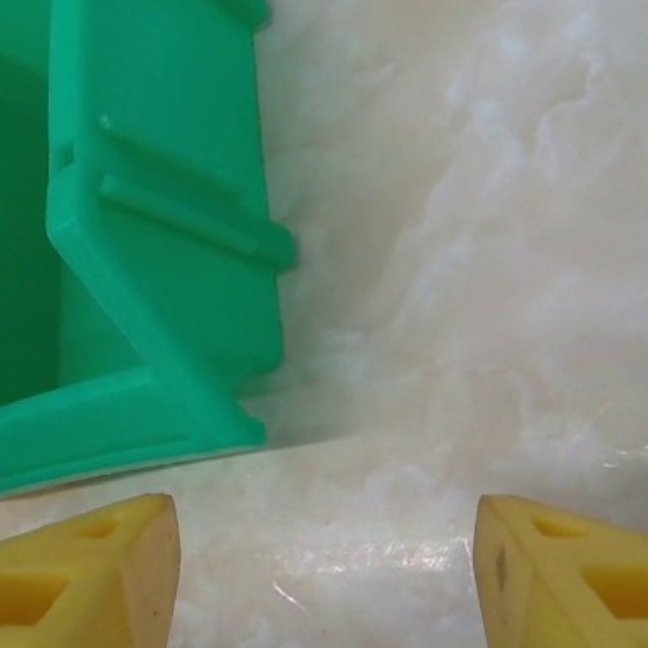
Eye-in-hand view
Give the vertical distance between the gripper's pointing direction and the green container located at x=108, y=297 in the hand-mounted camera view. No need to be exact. Approximately 1 cm up.
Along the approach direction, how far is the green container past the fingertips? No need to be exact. 5 cm forward.
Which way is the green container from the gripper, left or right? For the green container, it's left.
